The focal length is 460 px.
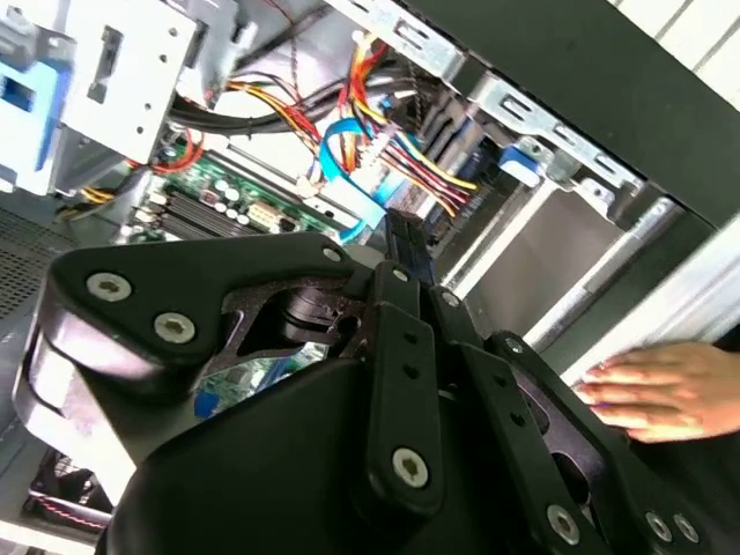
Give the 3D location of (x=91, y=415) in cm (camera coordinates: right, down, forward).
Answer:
(-4.1, 2.1, 6.7)

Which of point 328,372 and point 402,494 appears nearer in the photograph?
point 402,494

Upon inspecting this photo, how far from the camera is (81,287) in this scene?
68mm

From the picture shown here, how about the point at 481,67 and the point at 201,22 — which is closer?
the point at 481,67

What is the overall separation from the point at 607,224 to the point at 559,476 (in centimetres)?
18.8

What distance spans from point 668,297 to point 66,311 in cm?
47.5

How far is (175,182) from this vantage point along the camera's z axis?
34.1cm

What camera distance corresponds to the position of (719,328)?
43.3 cm

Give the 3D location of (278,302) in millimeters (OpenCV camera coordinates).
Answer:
(-21, 6, 109)

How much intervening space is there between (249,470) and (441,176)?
0.517ft

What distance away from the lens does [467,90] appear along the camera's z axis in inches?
6.62

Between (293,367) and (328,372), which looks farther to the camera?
(293,367)

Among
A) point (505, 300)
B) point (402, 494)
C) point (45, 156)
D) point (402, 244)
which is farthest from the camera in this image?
point (505, 300)

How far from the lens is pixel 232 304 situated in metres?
0.090

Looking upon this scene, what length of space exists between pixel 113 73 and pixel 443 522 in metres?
0.185

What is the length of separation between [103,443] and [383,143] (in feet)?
0.475

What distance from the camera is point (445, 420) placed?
89mm

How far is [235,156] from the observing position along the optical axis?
34.1 cm

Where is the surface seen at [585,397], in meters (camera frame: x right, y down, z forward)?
(0.213, 0.120, 0.445)

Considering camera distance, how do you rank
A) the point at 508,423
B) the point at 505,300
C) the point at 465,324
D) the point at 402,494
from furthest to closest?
the point at 505,300 > the point at 465,324 > the point at 508,423 > the point at 402,494

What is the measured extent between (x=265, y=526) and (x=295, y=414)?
2.0cm

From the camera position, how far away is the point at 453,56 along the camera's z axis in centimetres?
16.2

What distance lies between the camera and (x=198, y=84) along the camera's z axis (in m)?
0.266
